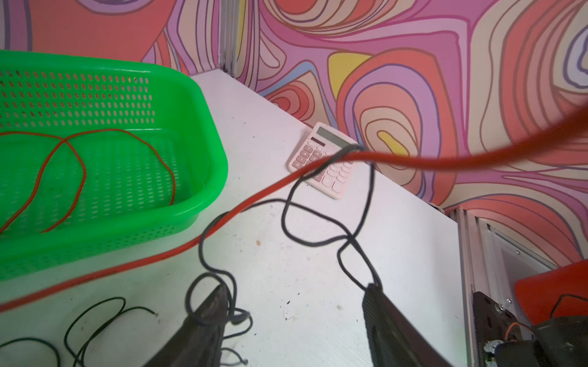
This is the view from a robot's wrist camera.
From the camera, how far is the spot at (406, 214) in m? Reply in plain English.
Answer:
0.429 m or so.
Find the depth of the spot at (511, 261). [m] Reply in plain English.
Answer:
Its depth is about 0.435 m.
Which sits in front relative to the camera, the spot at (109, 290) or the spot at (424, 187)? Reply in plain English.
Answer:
Should be the spot at (109, 290).
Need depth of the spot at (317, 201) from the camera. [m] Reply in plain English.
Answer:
It's about 0.378 m away.
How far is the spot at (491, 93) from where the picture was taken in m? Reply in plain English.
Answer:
Approximately 0.371 m.
